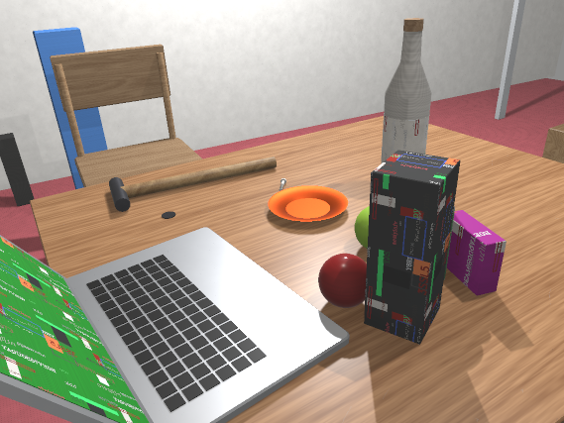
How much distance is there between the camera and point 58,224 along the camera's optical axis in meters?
0.808

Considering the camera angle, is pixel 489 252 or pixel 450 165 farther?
pixel 489 252

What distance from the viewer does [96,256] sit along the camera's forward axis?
2.329 feet

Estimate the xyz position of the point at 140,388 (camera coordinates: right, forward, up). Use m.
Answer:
(-0.141, 0.462, -0.177)

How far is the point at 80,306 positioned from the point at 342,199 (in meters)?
0.451

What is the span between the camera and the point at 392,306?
20.19 inches

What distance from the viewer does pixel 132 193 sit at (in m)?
0.878

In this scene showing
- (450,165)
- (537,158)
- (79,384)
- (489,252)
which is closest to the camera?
(79,384)

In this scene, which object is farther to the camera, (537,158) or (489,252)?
(537,158)

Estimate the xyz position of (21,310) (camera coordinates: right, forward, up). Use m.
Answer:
(-0.231, 0.410, -0.088)

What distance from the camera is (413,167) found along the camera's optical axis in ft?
1.514

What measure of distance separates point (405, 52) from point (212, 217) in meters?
0.420

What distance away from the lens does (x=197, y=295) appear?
0.590m

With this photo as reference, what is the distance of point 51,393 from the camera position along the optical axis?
0.322m

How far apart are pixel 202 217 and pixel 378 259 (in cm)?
39.6

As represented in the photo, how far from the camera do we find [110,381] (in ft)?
1.407

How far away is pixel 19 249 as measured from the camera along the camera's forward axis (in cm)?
58.0

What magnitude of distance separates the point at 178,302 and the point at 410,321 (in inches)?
11.02

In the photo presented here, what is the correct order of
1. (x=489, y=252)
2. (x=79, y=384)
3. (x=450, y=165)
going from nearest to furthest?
(x=79, y=384) → (x=450, y=165) → (x=489, y=252)

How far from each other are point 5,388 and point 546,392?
464 mm

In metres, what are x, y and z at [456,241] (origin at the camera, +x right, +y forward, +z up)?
(0.229, 0.606, -0.039)

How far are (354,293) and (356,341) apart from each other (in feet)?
0.175

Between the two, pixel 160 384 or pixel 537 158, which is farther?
pixel 537 158
